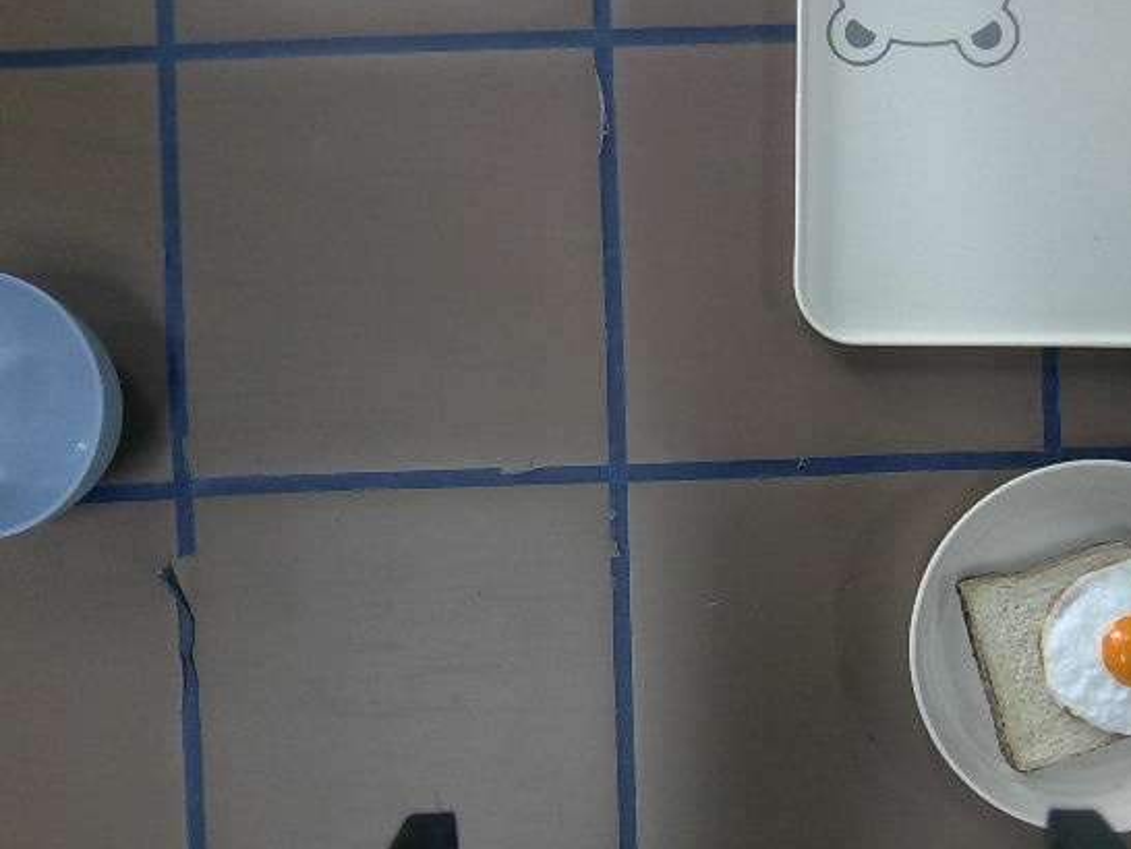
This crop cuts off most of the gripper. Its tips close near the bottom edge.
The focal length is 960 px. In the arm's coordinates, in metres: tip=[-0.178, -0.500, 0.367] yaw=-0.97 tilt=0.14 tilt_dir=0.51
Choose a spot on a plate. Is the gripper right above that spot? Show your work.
Plate: pixel (1065, 508)
Going straight down, the gripper lands at: (689, 611)
Gap right in the picture: about 0.205 m
Gap up in the picture: about 0.053 m
Picture right, in the arm's axes = (cos(yaw), sin(yaw)) = (cos(-0.97), sin(-0.97)) = (0.565, -0.825)
Picture up, in the arm's axes = (-sin(yaw), cos(yaw)) = (0.825, 0.565)
Move = gap right * picture right + gap up * picture up = 0.205 * (0.565, -0.825) + 0.053 * (0.825, 0.565) = (0.160, -0.139) m
Target = tip + move = (-0.178, -0.500) + (0.160, -0.139) = (-0.018, -0.639) m
Length of the move = sqrt(0.160^2 + (-0.139)^2) = 0.212 m
Lined up (within 0.02 m)? 0.212 >= 0.02, so no
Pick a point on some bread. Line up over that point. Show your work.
Bread: pixel (1005, 607)
Going straight down, the gripper lands at: (689, 611)
Gap right in the picture: about 0.167 m
Gap up in the picture: about 0.002 m
Picture right, in the arm's axes = (cos(yaw), sin(yaw)) = (cos(-0.97), sin(-0.97)) = (0.565, -0.825)
Picture up, in the arm's axes = (-sin(yaw), cos(yaw)) = (0.825, 0.565)
Move = gap right * picture right + gap up * picture up = 0.167 * (0.565, -0.825) + 0.002 * (0.825, 0.565) = (0.096, -0.137) m
Target = tip + move = (-0.178, -0.500) + (0.096, -0.137) = (-0.082, -0.637) m
Length of the move = sqrt(0.096^2 + (-0.137)^2) = 0.167 m
Lined up already (within 0.02 m)? 0.167 >= 0.02, so no
